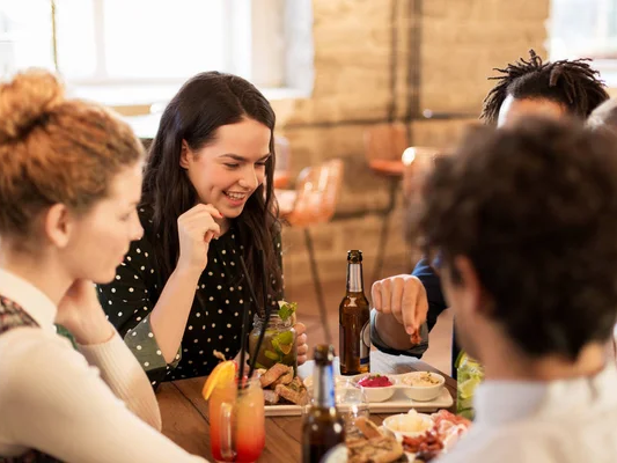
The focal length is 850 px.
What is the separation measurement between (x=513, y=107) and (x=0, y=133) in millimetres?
1194

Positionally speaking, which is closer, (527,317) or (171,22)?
(527,317)

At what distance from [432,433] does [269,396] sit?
0.36 metres

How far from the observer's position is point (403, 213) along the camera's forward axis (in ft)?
3.18

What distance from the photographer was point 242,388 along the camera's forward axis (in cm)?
141

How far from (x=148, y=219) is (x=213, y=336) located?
0.33 meters

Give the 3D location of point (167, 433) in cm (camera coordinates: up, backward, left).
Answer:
(-37, -155, 26)

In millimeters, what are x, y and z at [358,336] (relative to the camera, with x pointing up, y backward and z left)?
(-220, -1790, -104)

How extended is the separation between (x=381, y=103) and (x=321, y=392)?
413 cm

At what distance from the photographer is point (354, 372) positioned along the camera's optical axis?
179 centimetres

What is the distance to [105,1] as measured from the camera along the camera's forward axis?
4903 mm

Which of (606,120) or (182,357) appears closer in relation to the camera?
(606,120)

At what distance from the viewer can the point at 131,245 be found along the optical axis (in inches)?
79.7

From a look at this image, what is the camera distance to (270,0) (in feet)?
16.9

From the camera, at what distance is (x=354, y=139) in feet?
16.9

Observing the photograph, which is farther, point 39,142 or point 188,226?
point 188,226

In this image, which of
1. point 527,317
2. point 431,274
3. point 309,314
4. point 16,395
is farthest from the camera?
point 309,314

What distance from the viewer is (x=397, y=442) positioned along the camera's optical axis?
1.37 meters

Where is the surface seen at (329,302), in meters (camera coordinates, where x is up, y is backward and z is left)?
(-0.40, -4.84, -0.12)

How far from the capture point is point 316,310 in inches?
185

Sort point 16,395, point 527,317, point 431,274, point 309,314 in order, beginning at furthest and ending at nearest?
point 309,314 → point 431,274 → point 16,395 → point 527,317

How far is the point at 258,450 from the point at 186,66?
4100mm

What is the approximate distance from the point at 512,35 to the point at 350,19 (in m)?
1.14
